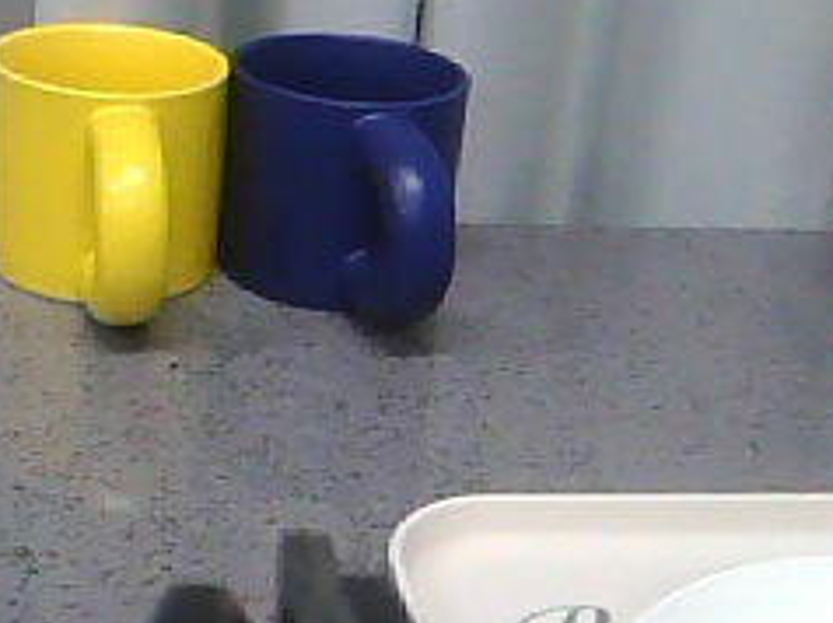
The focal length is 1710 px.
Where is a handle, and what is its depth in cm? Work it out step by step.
Position in the image: (393, 278)
Edge pixels: (394, 324), (410, 119)
Span in the image = √((410 − 394)² + (324 − 119)²) = 206 px
Physical span ≈ 7.1 cm
Depth = focal length × physical span / span in the image = 1710 × 7.1 / 206 = 58.9 cm
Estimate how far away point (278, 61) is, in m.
0.671
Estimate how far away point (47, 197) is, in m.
0.607
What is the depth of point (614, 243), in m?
0.712
